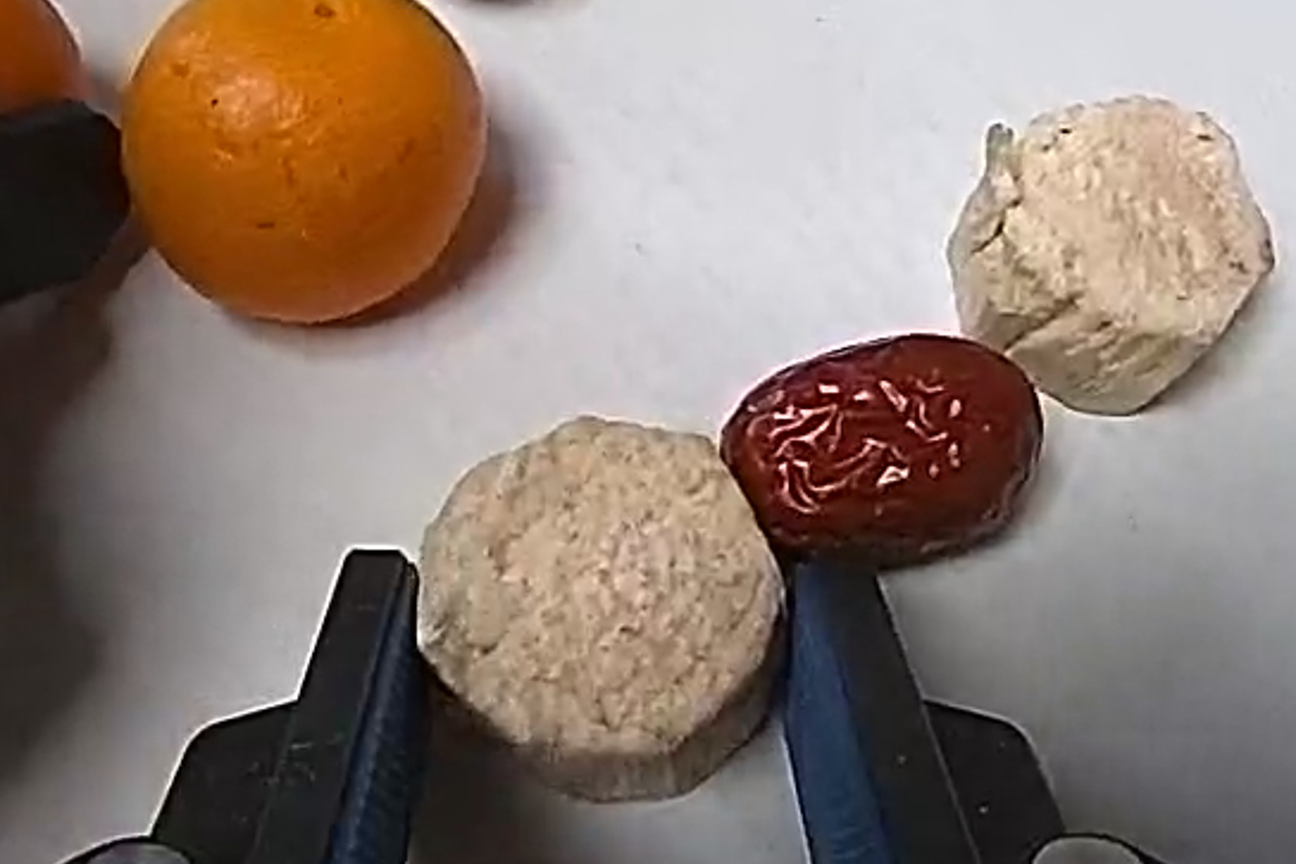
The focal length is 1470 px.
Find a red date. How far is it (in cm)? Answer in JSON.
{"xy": [885, 446], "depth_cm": 11.9}
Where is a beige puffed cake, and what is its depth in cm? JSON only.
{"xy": [599, 600], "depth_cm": 11.3}
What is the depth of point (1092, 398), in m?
0.133
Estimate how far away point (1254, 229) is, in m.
0.129
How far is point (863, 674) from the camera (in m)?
0.099
